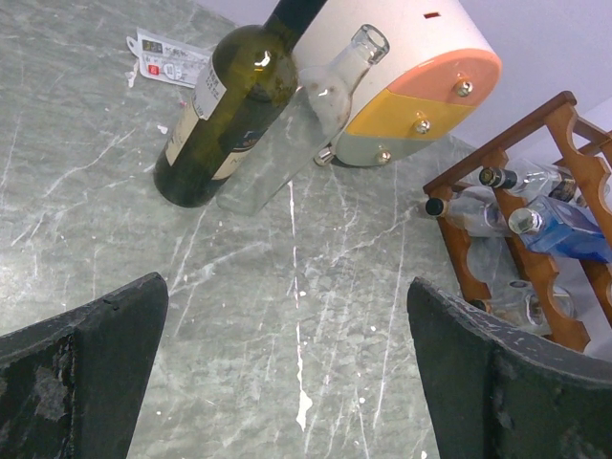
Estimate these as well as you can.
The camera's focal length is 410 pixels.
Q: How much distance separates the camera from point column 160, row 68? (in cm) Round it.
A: Roughly 53 centimeters
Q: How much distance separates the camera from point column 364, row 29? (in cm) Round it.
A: Roughly 32 centimeters
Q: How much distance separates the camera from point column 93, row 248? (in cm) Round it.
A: Roughly 39 centimeters
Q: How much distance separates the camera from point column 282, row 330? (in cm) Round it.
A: Roughly 47 centimeters
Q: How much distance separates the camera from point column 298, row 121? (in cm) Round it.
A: Roughly 38 centimeters
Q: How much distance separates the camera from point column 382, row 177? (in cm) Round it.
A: Roughly 71 centimeters
